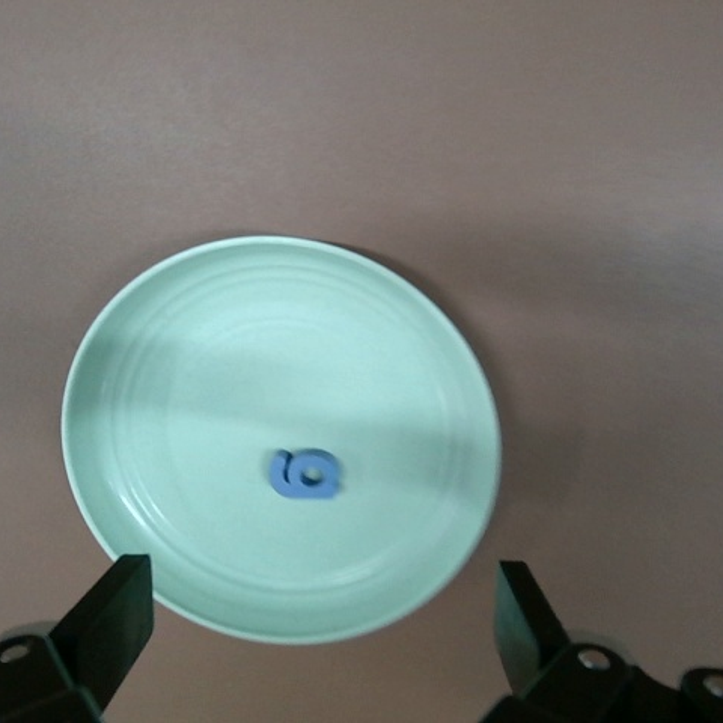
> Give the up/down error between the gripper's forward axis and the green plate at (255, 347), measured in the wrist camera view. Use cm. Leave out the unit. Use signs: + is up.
+6.2
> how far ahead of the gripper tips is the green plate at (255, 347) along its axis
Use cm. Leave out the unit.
11.7
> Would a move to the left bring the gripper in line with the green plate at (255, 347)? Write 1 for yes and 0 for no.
1
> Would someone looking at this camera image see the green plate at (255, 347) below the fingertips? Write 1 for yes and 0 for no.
0
